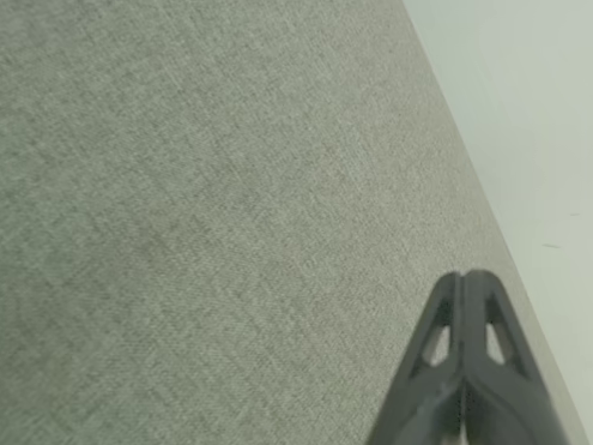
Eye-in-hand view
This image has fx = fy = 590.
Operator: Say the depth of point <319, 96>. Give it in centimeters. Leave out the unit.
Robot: 30.2
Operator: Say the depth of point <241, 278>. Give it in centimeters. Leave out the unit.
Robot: 21.2
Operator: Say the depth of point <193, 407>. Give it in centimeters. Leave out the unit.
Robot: 18.2
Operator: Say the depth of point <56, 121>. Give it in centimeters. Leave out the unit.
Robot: 17.8
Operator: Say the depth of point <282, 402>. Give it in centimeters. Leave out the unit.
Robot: 21.0
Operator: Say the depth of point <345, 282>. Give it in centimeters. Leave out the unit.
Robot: 26.4
